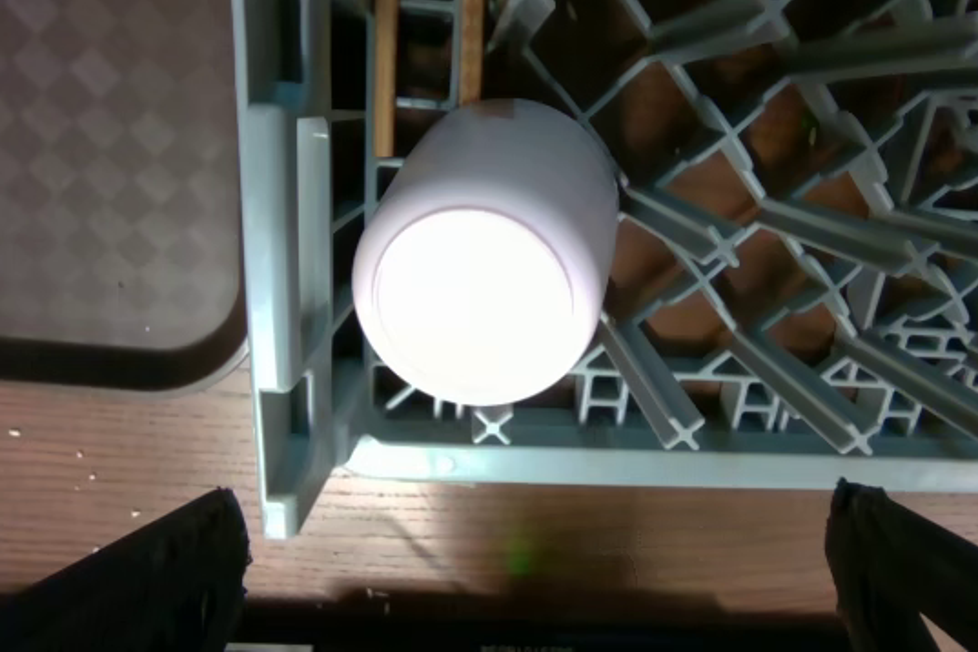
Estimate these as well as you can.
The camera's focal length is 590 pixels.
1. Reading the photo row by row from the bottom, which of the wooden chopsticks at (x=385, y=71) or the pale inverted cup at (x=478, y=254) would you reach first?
The pale inverted cup
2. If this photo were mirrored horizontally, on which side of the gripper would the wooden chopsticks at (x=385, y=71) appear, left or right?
Right
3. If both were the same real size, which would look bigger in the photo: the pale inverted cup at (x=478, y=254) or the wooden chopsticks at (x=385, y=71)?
The pale inverted cup
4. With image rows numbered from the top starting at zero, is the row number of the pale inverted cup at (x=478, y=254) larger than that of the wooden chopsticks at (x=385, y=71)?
Yes
